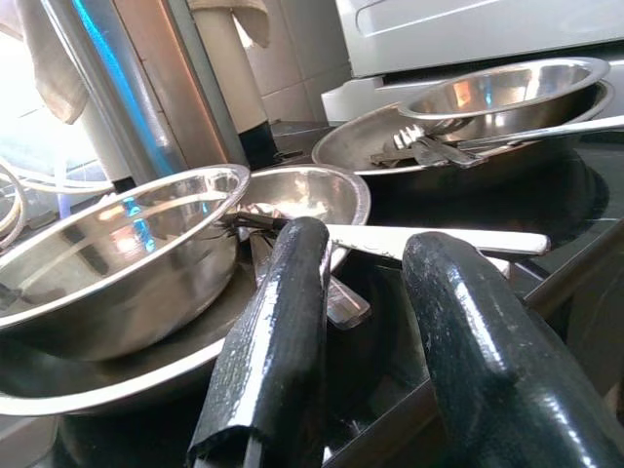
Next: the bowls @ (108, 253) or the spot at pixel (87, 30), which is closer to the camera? Going with the bowls @ (108, 253).
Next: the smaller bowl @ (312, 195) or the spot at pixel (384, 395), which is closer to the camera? Going with the spot at pixel (384, 395).
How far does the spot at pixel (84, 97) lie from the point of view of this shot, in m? Depth: 0.405 meters.
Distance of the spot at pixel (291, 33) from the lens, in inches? About 25.9 inches from the camera.
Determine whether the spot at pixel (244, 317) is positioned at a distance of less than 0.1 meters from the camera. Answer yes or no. Yes
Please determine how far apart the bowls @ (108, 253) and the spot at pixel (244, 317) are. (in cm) About 18.6 centimeters apart.
